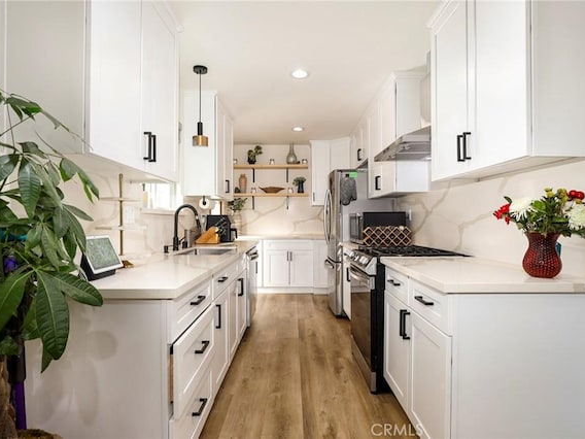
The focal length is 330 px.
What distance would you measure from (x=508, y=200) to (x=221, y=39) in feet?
6.73

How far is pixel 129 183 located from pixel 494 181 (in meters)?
2.42

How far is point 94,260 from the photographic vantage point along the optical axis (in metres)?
1.45

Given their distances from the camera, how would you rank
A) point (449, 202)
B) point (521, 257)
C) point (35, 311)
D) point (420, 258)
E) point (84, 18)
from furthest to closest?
point (449, 202) → point (420, 258) → point (521, 257) → point (84, 18) → point (35, 311)

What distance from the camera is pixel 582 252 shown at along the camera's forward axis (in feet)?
4.88

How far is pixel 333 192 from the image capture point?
408 cm

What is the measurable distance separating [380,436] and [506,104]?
175cm

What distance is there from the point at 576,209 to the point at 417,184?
1.62 meters

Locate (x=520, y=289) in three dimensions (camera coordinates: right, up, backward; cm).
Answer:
(92, -28, -134)

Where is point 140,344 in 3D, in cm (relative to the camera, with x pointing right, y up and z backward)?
(-59, -48, -127)

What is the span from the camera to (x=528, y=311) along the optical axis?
135 cm

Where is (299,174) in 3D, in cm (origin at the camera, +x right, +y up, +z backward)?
(11, 77, -563)

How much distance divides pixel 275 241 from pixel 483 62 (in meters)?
3.76

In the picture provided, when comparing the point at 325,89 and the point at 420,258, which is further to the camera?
the point at 325,89

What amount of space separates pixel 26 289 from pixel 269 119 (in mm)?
3528

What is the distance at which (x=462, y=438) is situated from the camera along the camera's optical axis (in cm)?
133

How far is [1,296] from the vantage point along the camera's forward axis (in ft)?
2.49

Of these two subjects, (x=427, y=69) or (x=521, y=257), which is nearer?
(x=521, y=257)

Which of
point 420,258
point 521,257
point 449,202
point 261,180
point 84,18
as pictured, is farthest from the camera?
point 261,180

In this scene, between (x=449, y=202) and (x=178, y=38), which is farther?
(x=449, y=202)

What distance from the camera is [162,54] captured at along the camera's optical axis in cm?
183

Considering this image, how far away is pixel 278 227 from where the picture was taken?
561 cm

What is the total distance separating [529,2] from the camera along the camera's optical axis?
4.23 feet
